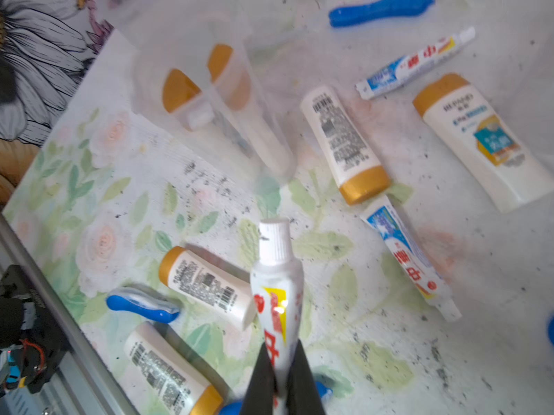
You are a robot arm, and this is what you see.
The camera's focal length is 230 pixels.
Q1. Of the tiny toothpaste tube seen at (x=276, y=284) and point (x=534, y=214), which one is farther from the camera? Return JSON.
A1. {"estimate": "point (x=534, y=214)"}

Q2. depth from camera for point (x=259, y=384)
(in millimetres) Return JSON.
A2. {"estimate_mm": 69}

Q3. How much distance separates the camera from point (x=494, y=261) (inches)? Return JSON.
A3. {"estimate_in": 6.9}

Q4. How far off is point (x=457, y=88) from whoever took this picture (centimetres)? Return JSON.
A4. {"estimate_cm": 19.7}

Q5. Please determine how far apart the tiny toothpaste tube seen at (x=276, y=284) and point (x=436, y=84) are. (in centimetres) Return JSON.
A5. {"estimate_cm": 22.2}

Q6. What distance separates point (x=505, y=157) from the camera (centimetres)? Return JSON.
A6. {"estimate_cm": 16.9}

